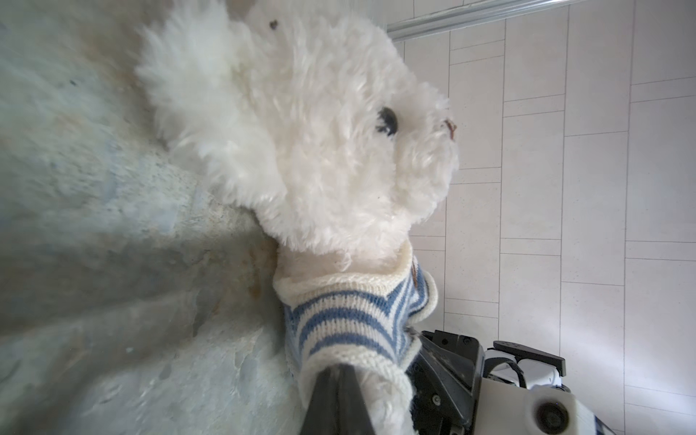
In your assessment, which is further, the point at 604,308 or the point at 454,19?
the point at 454,19

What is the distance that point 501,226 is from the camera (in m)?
0.636

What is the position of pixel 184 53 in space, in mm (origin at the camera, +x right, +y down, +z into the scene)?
(-52, -57, 83)

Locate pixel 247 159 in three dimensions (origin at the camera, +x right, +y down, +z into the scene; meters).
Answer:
(-0.036, -0.027, 0.098)

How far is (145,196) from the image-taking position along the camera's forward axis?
88 millimetres

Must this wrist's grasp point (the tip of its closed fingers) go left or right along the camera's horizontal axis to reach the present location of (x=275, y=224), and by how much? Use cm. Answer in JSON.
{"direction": "left", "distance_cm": 2.9}

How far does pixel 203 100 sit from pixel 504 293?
2.491 ft

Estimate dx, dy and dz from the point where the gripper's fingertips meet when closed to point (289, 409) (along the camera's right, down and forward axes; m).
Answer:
(-0.035, 0.078, 0.096)

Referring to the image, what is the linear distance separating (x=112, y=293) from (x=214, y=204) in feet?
0.165

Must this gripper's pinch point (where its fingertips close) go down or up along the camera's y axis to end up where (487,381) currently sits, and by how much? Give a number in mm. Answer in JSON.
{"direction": "down", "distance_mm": 69}

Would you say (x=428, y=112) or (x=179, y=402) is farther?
(x=428, y=112)

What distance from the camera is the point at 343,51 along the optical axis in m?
0.105

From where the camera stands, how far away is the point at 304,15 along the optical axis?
101mm

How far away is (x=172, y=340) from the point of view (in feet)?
0.322

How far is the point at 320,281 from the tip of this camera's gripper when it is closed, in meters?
0.039

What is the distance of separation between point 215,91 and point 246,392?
14.4cm

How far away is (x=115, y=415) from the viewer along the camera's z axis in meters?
0.080

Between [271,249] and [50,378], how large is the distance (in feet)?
0.346

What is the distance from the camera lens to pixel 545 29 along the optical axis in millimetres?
601

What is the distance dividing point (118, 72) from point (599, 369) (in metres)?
0.924

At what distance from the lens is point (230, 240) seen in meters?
0.127

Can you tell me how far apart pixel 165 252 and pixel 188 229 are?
13mm

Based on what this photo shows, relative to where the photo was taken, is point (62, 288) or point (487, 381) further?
point (487, 381)

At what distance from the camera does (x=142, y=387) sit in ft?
0.287

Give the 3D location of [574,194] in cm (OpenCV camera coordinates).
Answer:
(57.8, -8.5, 58.7)

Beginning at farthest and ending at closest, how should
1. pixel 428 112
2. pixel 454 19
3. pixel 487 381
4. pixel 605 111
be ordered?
pixel 454 19 > pixel 605 111 > pixel 487 381 > pixel 428 112

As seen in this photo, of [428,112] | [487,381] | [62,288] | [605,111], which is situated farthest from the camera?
[605,111]
